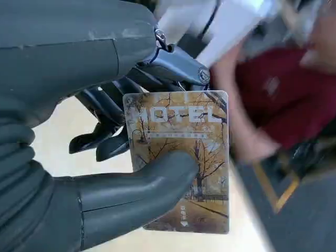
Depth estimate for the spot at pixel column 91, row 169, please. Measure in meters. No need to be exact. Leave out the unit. 0.40
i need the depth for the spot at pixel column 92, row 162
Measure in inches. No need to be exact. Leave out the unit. 16
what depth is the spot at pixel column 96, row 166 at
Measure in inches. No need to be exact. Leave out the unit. 16
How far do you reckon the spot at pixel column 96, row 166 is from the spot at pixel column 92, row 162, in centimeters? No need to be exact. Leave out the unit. 1
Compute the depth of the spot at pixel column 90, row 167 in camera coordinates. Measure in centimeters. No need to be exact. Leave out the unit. 40
